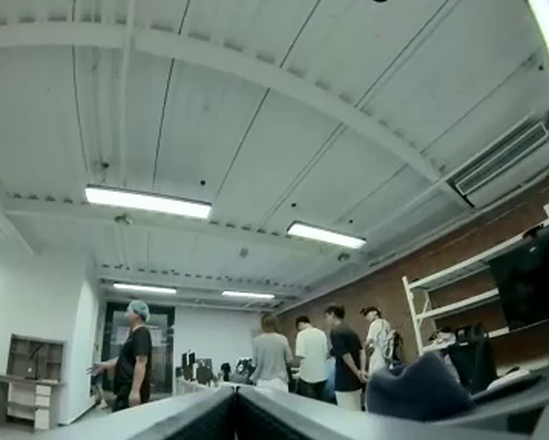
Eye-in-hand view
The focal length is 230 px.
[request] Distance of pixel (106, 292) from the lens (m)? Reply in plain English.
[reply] The z-distance from the camera to pixel (106, 292) is 4.113 m.
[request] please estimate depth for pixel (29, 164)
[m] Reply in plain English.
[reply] Along the camera's viewing axis, pixel (29, 164) is 1.620 m out.
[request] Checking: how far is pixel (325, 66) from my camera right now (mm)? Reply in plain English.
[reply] From the viewpoint of this photo, pixel (325, 66) is 1640 mm away.
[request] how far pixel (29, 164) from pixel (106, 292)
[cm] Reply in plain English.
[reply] The straight-line distance between pixel (29, 164) and pixel (106, 292) is 359.3 cm.
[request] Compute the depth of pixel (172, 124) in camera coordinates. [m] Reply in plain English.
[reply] The depth of pixel (172, 124) is 1.813 m.
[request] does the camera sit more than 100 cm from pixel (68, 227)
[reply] yes
